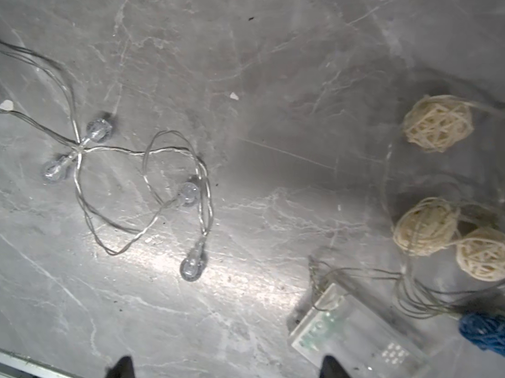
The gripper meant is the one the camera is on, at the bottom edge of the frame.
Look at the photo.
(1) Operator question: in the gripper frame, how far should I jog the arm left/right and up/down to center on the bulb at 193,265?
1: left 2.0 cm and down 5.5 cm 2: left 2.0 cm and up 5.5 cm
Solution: 1
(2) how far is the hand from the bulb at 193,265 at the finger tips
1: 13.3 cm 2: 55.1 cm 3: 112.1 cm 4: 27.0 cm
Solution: 1
